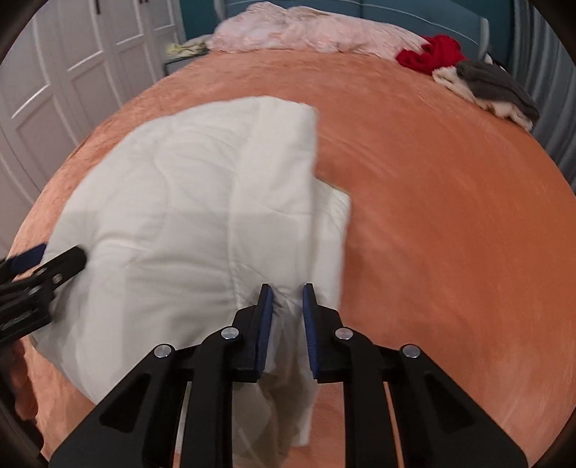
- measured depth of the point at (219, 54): 33 inches
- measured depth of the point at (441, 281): 6 inches
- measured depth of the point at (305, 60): 24 inches
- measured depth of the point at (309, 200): 5 inches
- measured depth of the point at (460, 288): 6 inches
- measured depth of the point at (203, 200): 5 inches
